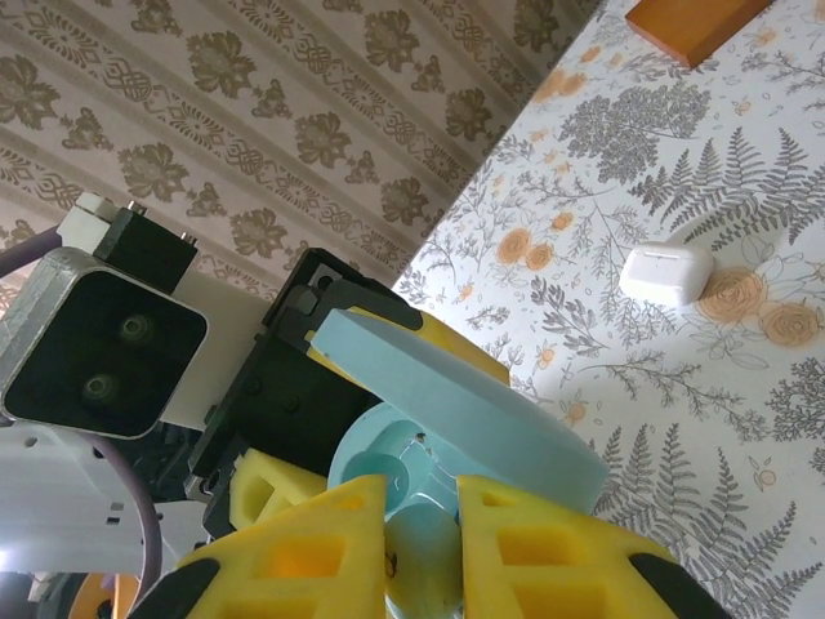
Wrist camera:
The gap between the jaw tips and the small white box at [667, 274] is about 31 cm.
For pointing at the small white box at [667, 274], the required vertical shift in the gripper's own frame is down.
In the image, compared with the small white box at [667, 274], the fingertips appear lower.
